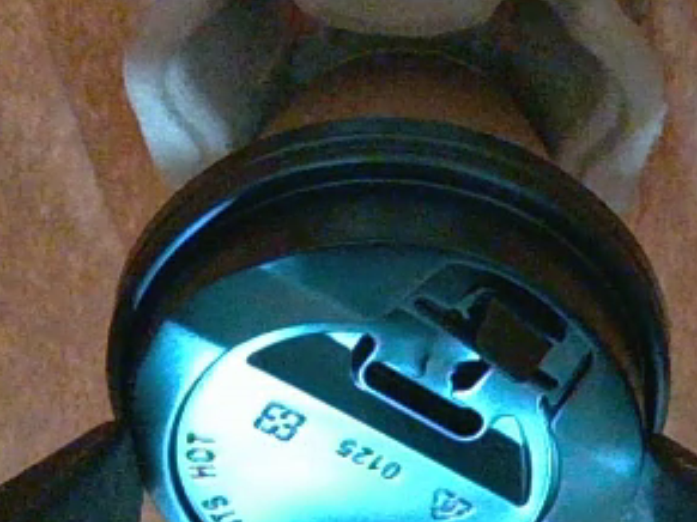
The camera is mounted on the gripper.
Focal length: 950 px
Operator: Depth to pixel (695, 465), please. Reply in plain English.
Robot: The distance from the camera to pixel (695, 465) is 0.120 m.
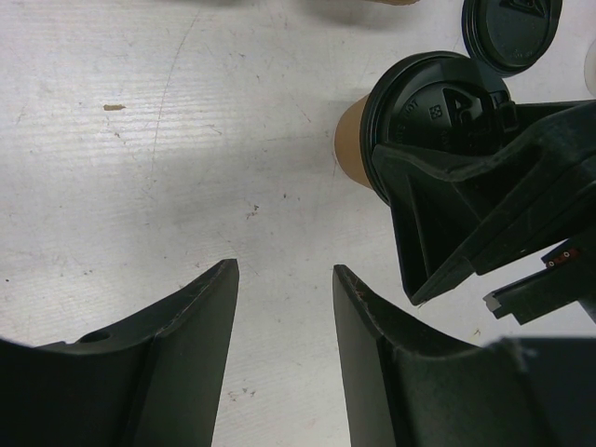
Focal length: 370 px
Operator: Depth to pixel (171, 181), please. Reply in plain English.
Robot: The distance from the camera to pixel (171, 181) is 0.250 m.
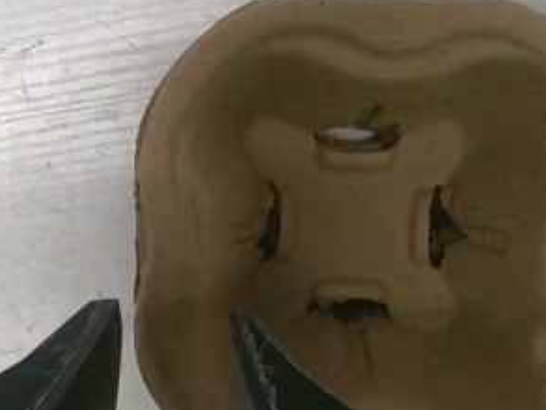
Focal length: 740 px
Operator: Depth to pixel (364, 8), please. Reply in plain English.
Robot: The distance from the camera to pixel (364, 8) is 0.147 m.
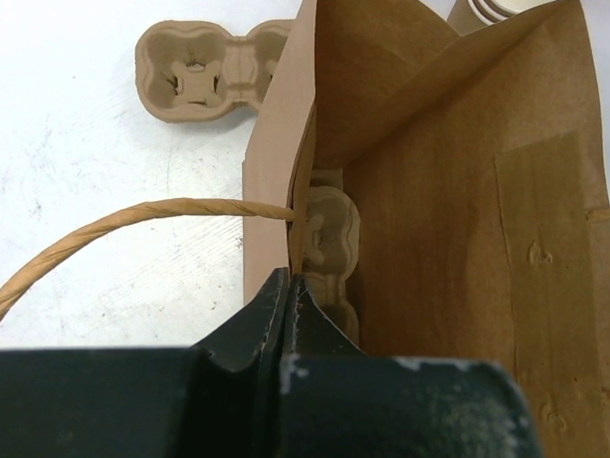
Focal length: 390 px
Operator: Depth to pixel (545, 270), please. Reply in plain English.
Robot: The distance from the camera to pixel (545, 270) is 0.183 m.
